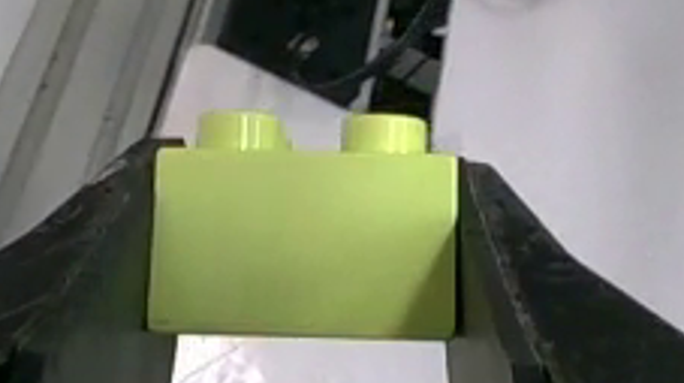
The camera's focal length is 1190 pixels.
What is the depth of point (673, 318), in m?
0.592
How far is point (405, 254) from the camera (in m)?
0.124
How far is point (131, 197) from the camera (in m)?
0.123
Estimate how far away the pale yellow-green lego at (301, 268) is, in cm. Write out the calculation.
Physical size ~ 1.9 cm
Edges: (300, 336), (305, 152)
Size in pixels = sqrt((305 - 300)**2 + (336 - 152)**2) = 184 px
Distance = focal length * physical size / size in pixels = 1190 * 1.9 / 184 = 12.3 cm
